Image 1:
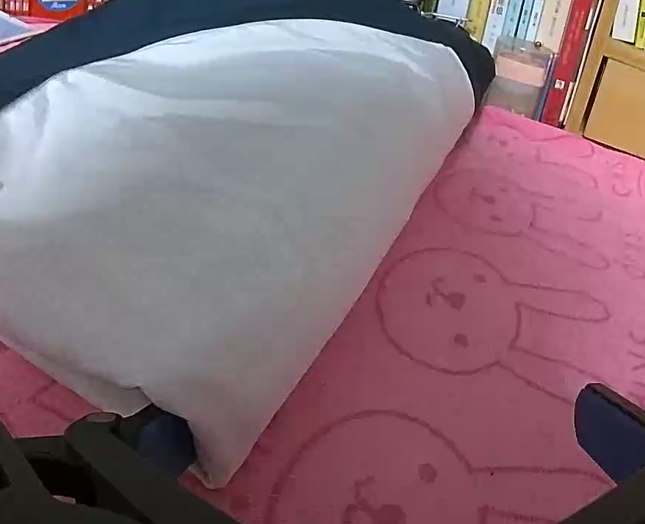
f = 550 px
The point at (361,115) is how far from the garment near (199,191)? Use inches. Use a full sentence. The vector from the garment near (199,191) to the point at (361,115) has a length of 2.9 inches.
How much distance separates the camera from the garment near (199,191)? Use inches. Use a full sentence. The distance between the lens and the garment near (199,191) is 6.5 inches.
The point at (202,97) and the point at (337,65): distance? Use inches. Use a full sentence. In the real scene, the point at (202,97) and the point at (337,65) are separated by 2.4 inches, point to point.
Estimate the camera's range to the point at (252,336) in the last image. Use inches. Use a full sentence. The point at (252,336) in the last image sits 5.4 inches from the camera.
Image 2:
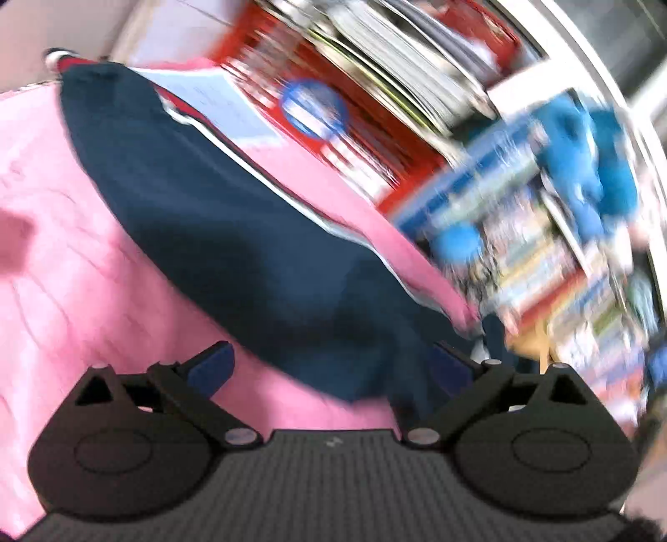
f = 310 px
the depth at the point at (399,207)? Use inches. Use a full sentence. Relative to the camera, the point at (399,207) sits at a depth of 15.8 inches.
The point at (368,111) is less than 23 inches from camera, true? yes
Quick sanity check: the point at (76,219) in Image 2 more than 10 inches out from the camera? no
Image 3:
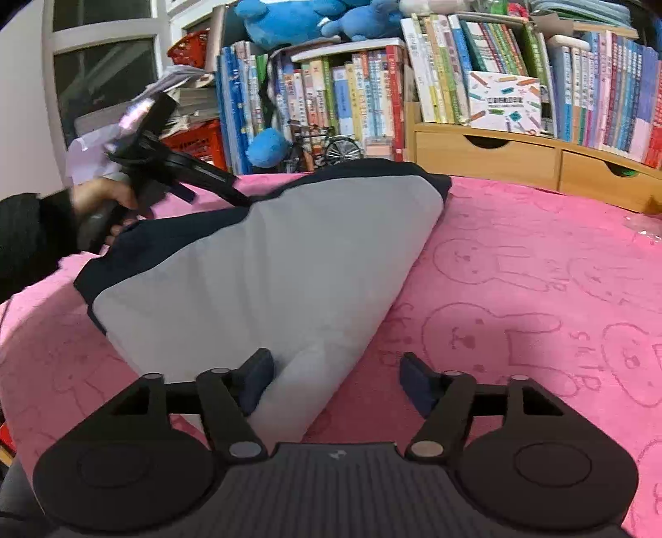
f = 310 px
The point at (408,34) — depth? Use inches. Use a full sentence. The camera depth at the point at (408,34) is 15.6 inches.
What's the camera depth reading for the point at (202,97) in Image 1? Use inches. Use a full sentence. The photo places the point at (202,97) in Image 1 at a depth of 7.7 inches.
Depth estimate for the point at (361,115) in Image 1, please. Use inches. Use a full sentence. Along the camera's viewing axis, the point at (361,115) in Image 1 is 8.0 inches out.
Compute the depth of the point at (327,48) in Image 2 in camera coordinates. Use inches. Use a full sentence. The distance from the camera to the point at (327,48) in Image 2 is 10.5 inches.
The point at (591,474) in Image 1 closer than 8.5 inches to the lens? yes
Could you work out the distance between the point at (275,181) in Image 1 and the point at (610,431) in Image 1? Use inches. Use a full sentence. In the real scene, the point at (275,181) in Image 1 and the point at (610,431) in Image 1 are separated by 4.7 inches, point to point.
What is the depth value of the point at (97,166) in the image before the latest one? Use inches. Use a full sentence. Seen from the camera, the point at (97,166) in the image before the latest one lies at a depth of 6.9 inches.
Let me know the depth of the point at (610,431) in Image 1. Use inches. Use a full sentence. The camera depth at the point at (610,431) in Image 1 is 4.0 inches.
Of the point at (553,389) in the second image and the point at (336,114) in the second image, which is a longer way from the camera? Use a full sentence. Comparing how far the point at (553,389) in the second image and the point at (336,114) in the second image are from the camera, the farther is the point at (336,114) in the second image.
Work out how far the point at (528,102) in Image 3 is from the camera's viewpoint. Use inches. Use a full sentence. Judging by eye, the point at (528,102) in Image 3 is 13.2 inches from the camera.
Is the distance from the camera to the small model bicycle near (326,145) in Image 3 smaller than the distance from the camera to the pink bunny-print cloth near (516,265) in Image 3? no
